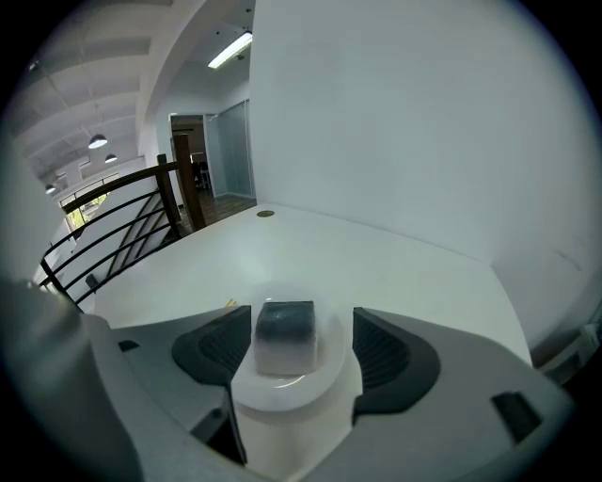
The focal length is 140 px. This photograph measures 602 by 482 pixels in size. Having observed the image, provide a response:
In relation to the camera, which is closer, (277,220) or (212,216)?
(277,220)

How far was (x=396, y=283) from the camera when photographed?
23.7 cm

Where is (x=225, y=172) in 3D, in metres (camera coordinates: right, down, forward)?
(-2.425, -2.180, 4.086)

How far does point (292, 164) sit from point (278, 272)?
37.7cm

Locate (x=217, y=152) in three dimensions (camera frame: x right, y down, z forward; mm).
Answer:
(-2552, -2730, 3667)

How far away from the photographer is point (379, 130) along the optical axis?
279 millimetres

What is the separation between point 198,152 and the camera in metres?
3.38

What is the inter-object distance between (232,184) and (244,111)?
85.64 inches

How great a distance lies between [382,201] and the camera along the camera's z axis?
0.36 metres

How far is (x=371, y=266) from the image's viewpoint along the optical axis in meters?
0.28

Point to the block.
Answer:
[285, 329]

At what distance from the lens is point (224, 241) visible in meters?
0.35

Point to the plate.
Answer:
(292,394)

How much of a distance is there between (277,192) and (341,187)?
0.26 m

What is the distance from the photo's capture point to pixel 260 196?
23.90 inches

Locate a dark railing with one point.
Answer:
[113,221]

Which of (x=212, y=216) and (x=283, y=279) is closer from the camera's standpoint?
(x=283, y=279)

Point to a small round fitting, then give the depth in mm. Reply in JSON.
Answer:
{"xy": [266, 213], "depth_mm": 514}

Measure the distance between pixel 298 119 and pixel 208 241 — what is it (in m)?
0.46

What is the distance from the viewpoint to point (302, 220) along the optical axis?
0.46 metres

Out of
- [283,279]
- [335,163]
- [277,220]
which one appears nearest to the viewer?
[283,279]
